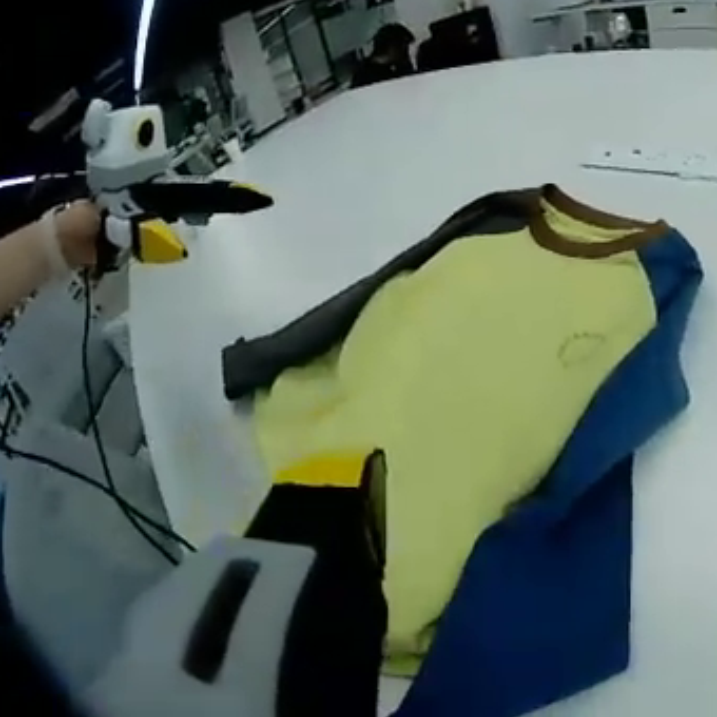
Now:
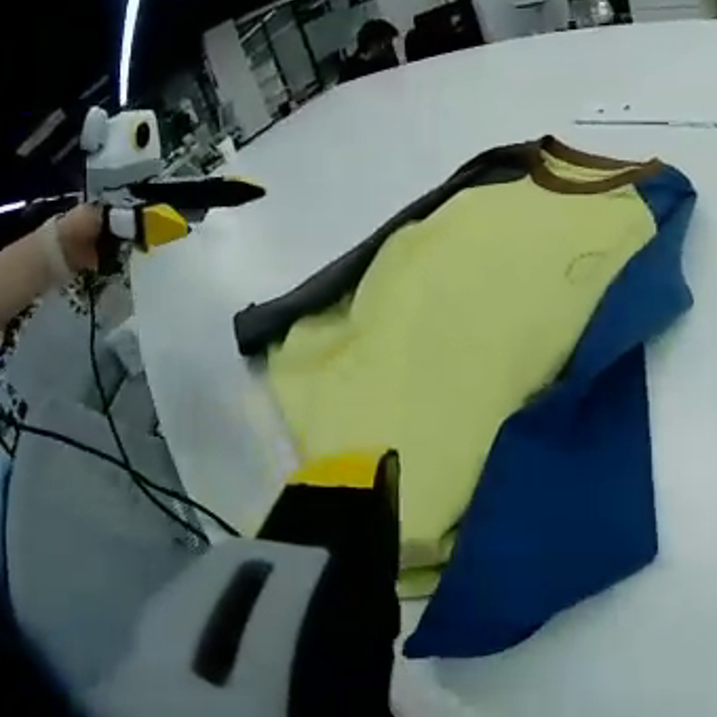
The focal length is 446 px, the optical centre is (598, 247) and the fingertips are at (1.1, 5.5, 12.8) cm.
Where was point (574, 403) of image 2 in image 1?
[553, 524]
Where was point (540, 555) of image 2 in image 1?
[516, 663]
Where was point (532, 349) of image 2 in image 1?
[520, 441]
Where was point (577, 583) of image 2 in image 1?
[550, 687]
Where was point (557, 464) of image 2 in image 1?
[535, 578]
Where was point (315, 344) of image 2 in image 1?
[300, 401]
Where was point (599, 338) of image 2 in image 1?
[587, 444]
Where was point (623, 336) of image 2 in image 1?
[612, 443]
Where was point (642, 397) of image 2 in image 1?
[625, 508]
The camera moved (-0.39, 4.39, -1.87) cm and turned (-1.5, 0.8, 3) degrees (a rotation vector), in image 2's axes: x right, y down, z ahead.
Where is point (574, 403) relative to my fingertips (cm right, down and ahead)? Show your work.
Same point in image 1: (553, 524)
Lens distortion: too large to triangulate
Estimated depth ≈ 19.3 cm
Right of the camera ≈ -1.1 cm
Down from the camera ≈ 7.1 cm
Offset = (right, down, depth) - fingertips = (-1.1, 7.1, 19.3) - (1.1, 5.5, 12.8) = (-2.2, 1.6, 6.5) cm
Between the fingers? no
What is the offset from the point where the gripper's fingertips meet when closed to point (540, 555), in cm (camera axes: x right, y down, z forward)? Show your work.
Same point in image 1: (516, 663)
Lens distortion: too large to triangulate
Estimated depth ≈ 14.0 cm
Right of the camera ≈ -2.2 cm
Down from the camera ≈ 11.8 cm
Offset = (right, down, depth) - fingertips = (-2.2, 11.8, 14.0) - (1.1, 5.5, 12.8) = (-3.3, 6.3, 1.2) cm
Between the fingers? no
